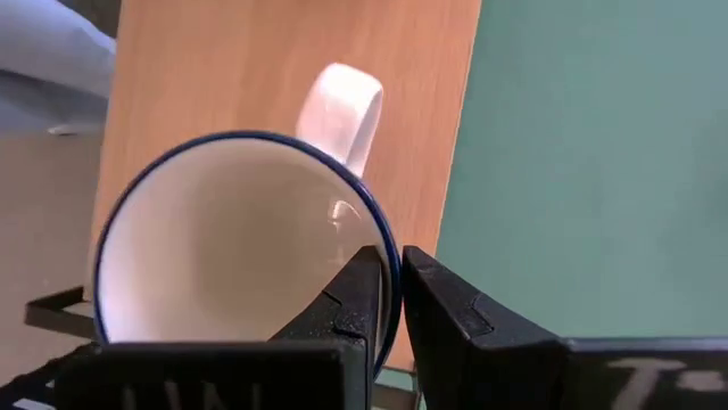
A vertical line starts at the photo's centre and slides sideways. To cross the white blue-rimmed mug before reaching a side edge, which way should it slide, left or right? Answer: left
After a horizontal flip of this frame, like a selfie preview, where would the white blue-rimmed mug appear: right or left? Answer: right
